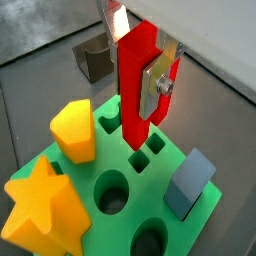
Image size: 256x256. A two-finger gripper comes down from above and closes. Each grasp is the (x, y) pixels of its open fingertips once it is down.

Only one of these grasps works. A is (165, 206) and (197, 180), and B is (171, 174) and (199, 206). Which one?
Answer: B

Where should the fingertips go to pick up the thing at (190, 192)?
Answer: [[170, 168], [204, 207]]

